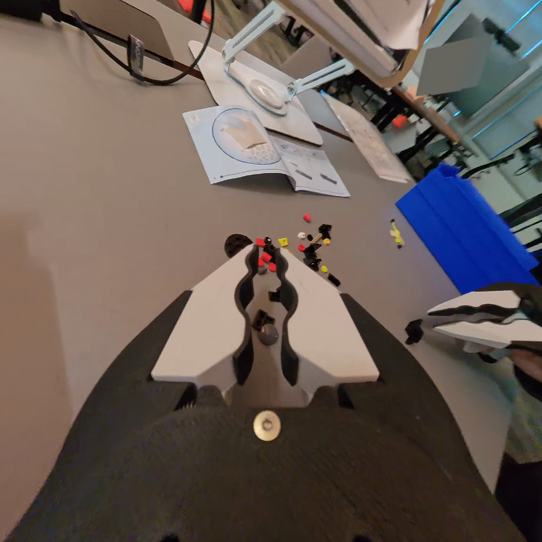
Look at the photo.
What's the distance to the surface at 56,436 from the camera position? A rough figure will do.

Around 10 cm.

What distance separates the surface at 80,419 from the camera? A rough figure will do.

Around 6 cm.

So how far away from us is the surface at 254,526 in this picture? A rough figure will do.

Around 4 cm.

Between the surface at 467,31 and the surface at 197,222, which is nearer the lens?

The surface at 197,222.

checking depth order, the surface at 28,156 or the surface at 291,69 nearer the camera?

The surface at 28,156.

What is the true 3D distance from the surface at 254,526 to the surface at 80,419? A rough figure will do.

Around 5 cm.

